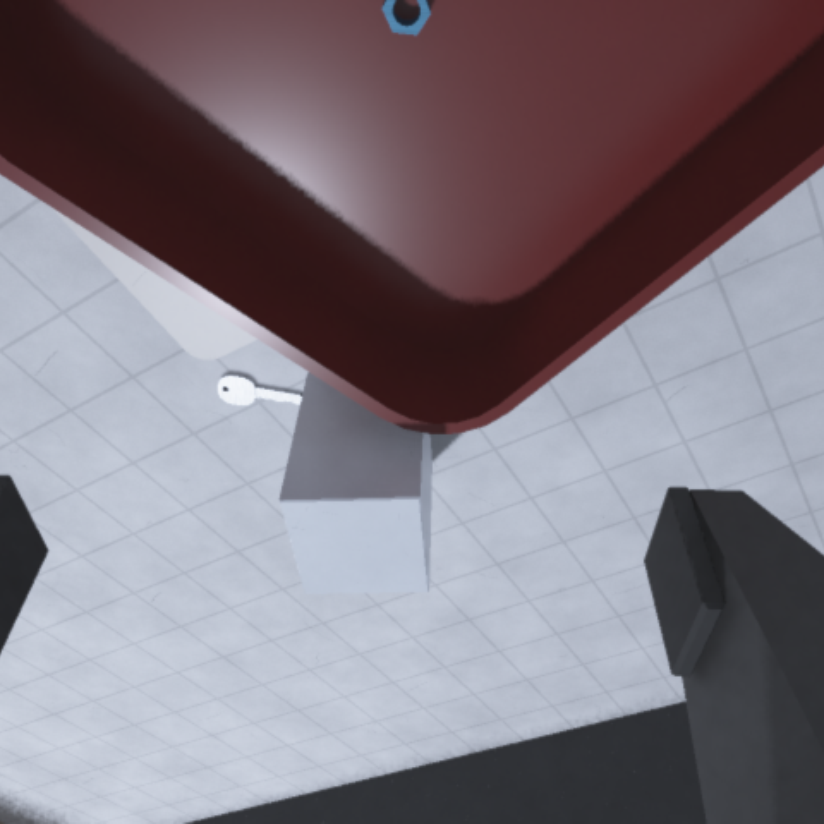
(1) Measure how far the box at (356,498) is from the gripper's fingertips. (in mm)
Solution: It's 258 millimeters.
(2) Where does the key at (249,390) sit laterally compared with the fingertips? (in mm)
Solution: 92 millimeters left.
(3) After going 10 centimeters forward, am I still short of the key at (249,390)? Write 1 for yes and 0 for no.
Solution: 1
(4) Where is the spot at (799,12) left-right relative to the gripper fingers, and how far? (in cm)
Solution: From here, 15.0 centimeters right.
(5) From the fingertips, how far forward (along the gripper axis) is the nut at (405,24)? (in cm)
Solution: The nut at (405,24) is 25.6 centimeters ahead.
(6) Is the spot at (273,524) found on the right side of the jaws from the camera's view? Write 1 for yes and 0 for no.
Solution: 0
